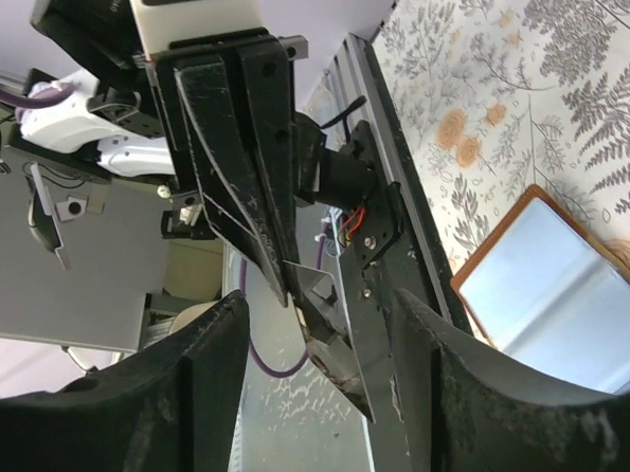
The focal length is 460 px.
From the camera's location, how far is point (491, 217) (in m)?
0.36

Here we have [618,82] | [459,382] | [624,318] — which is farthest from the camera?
[618,82]

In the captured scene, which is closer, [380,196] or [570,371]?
[570,371]

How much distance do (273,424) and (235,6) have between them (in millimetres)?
555

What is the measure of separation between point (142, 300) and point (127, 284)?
0.370 ft

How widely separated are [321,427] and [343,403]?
54 mm

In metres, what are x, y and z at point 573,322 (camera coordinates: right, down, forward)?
(0.156, 0.052, 0.272)

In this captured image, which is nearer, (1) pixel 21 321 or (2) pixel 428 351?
(2) pixel 428 351

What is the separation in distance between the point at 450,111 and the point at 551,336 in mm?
247

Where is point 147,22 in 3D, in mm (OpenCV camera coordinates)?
(-74, -95, 203)

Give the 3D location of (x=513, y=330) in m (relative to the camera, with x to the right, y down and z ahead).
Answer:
(0.136, 0.065, 0.311)

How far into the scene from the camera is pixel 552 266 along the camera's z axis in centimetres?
29.4

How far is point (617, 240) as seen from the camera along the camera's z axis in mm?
271

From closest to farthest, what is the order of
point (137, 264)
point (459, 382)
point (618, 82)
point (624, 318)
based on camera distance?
point (459, 382)
point (624, 318)
point (618, 82)
point (137, 264)

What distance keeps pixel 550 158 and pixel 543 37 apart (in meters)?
0.11

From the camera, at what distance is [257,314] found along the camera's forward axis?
2.605 feet

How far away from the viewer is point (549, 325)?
28.8 cm

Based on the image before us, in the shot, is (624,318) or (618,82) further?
(618,82)

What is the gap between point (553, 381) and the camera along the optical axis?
72 millimetres

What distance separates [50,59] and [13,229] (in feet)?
6.09

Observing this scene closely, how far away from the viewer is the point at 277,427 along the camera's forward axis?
24.35 inches

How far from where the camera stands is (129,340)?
2.32m

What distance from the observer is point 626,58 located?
293 mm
